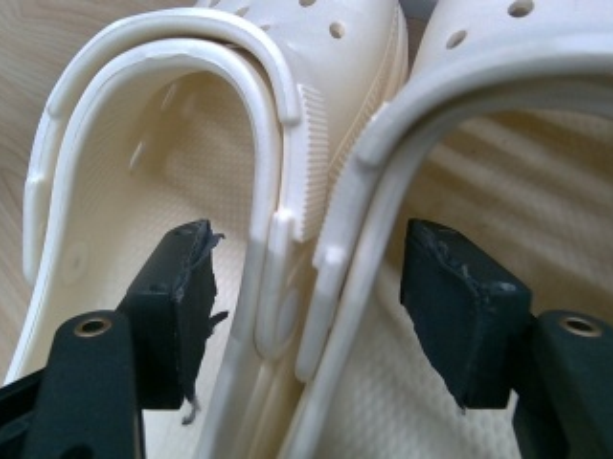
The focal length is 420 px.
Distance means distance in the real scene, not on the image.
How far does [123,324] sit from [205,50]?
0.220 feet

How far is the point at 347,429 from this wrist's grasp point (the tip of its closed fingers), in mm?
73

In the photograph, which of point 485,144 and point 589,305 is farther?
point 485,144

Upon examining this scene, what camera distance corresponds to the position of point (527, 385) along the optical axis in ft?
0.23

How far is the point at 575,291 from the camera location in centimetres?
15.3

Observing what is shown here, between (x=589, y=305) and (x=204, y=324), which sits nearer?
(x=204, y=324)

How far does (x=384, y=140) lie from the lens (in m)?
0.08

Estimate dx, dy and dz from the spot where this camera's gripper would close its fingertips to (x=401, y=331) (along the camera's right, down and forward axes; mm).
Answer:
(35, 32, 44)

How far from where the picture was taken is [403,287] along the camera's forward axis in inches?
4.13

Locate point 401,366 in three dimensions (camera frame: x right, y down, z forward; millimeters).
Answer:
(34, 49, 152)

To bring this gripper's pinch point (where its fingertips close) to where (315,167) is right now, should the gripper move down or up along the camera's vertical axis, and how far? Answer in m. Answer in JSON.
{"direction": "up", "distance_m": 0.021}

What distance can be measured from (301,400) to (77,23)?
1.024ft

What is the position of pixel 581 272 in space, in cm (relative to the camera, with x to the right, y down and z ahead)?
(9.7, 1.5, 15.5)

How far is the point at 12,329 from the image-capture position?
0.19 metres

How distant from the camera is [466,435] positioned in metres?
0.14

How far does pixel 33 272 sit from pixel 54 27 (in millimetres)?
252

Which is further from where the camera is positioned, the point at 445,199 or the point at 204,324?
the point at 445,199

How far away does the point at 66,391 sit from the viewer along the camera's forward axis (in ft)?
0.17

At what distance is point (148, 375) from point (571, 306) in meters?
0.14

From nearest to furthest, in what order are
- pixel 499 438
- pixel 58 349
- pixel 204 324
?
pixel 58 349, pixel 204 324, pixel 499 438

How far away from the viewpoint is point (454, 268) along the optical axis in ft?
0.27

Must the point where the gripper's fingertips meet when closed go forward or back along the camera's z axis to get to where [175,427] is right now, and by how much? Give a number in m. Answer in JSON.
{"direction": "forward", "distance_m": 0.042}

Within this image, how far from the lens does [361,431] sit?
0.14 metres

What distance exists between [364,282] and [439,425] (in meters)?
0.08

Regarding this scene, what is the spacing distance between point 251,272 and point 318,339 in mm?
23

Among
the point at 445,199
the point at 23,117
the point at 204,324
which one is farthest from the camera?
the point at 23,117

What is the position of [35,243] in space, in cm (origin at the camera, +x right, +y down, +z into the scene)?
(-8.6, 0.5, 12.6)
